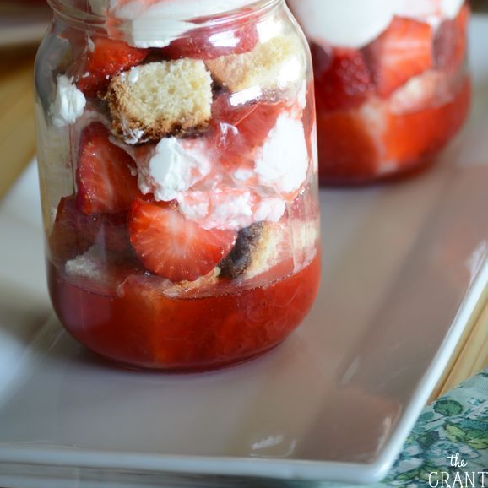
Work out how far the strawberry shortcake dessert at (176, 125) is from the strawberry slice at (176, 242).
around 1.3 inches

How far does the camera sit from the strawberry slice at (176, 242)?
around 20.6 inches

How far off is the strawberry shortcake dessert at (176, 125) from whoever took this picture?
around 20.4 inches

Is the point at (418, 136) in excess of 10 inches from the lens? (Y/N)
Y

Estimate the camera's range to the point at (440, 290).
around 23.2 inches

Checking: how far is the point at (440, 290) from the point at (418, 136)?
around 3.4 inches

